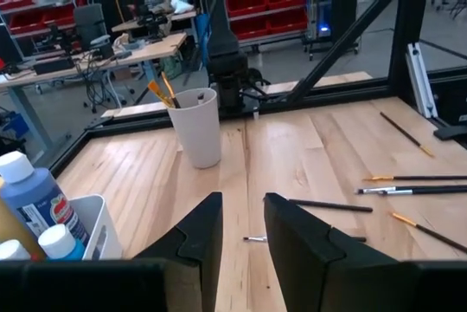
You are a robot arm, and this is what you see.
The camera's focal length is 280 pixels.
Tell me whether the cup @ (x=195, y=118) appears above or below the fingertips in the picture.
above

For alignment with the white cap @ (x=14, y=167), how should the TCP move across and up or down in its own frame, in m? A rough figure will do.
left 0.21 metres, down 0.05 metres

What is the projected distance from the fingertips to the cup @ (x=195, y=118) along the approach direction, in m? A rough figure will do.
0.33 metres

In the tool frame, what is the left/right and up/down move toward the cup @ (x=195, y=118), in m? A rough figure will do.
left 0.05 metres, down 0.03 metres

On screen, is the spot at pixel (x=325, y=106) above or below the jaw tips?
above

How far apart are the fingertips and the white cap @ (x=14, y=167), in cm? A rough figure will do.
26 centimetres

